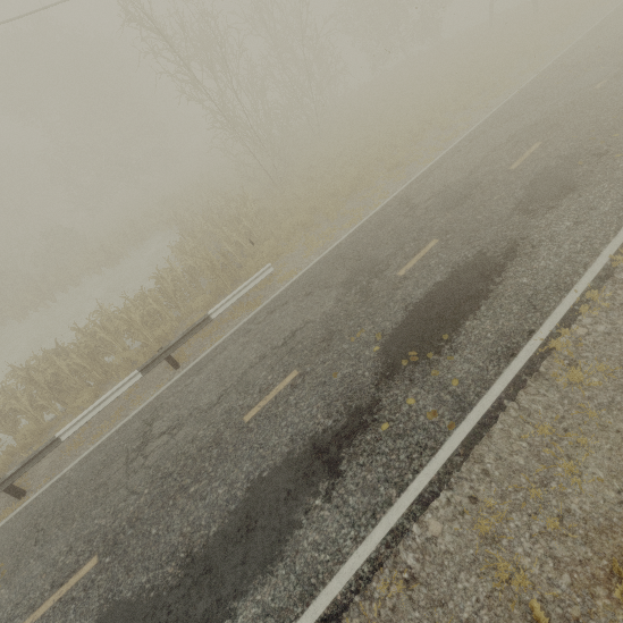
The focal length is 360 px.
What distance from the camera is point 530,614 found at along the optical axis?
165 inches

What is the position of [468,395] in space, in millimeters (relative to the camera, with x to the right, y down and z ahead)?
(2641, 1393, 6155)

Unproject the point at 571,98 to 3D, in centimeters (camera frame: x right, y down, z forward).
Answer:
(897, -738, 1201)

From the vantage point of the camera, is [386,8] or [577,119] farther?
[386,8]

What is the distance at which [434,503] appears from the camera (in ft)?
17.7

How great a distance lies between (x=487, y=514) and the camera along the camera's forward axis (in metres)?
5.01

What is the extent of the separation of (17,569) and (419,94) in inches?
1025

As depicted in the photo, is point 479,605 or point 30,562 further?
point 30,562

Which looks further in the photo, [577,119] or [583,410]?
[577,119]

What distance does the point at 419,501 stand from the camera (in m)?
5.41

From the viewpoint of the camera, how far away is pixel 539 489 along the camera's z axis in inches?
190

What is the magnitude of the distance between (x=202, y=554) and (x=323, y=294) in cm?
635

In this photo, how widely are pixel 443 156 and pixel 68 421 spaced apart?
16118 mm

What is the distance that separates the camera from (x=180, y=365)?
1139 cm

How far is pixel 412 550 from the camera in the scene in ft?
16.7

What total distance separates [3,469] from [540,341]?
15.0m

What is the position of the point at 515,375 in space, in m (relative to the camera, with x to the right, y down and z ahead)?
(3.41, 1.04, 6.06)

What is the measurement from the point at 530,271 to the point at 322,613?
22.7ft

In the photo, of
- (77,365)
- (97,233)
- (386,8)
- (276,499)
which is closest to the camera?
(276,499)

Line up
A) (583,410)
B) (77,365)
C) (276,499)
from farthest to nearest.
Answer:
(77,365)
(276,499)
(583,410)

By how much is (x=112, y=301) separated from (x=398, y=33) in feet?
104

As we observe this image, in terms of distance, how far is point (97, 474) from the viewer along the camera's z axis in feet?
29.7

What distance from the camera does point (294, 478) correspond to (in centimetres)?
648
